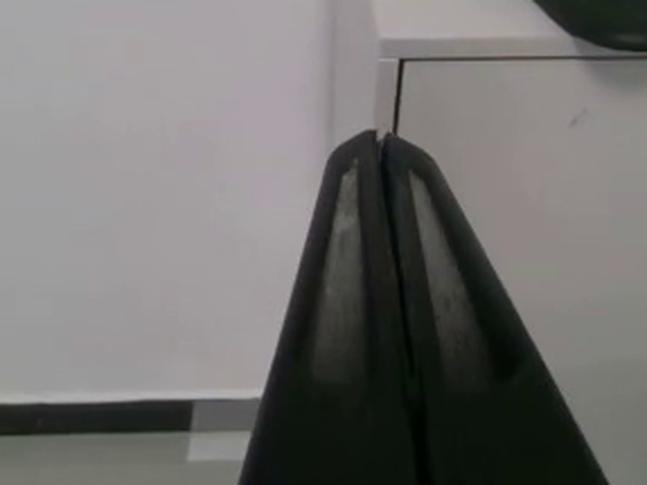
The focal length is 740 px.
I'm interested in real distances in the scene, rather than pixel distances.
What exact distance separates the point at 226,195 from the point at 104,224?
0.468 feet

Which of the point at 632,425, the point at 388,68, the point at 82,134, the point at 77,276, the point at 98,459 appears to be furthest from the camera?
the point at 98,459

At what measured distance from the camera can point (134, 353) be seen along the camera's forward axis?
0.966 metres

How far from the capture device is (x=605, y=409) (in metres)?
0.569

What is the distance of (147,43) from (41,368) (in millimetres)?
520

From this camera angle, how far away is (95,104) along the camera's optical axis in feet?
2.287

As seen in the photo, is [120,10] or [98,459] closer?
[120,10]

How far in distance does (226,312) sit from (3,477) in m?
0.417

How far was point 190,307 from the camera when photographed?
908 mm

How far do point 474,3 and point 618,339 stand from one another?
0.895 feet

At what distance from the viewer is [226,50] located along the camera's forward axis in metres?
0.665

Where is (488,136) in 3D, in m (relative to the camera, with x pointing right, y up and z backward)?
(0.082, 0.054, -0.367)

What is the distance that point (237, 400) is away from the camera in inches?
41.05

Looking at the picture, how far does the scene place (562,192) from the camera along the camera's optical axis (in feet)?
1.317

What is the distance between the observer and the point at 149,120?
0.714m

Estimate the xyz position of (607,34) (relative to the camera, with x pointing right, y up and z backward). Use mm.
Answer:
(126, 92, -319)

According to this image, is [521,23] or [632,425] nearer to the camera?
[521,23]

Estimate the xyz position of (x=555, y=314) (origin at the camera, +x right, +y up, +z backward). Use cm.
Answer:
(14.9, -4.6, -47.9)

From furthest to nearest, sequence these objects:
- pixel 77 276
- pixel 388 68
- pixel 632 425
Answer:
pixel 77 276, pixel 632 425, pixel 388 68

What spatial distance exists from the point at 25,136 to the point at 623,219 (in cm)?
56.5

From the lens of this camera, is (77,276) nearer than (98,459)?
Yes

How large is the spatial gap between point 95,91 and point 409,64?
444 mm

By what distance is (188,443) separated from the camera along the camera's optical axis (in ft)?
3.502
